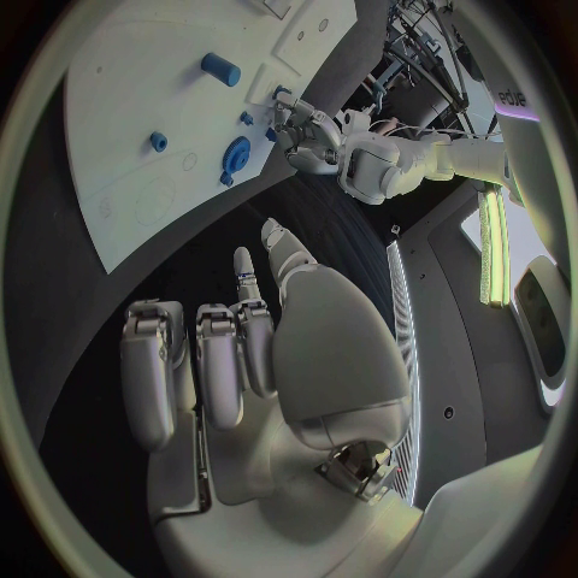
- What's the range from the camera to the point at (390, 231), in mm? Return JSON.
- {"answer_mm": 2667}
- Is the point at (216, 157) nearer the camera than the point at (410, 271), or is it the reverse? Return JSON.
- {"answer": "point at (216, 157)"}
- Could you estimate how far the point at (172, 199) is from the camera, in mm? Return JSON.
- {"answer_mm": 193}
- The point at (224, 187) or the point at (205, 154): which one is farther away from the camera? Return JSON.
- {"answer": "point at (224, 187)"}
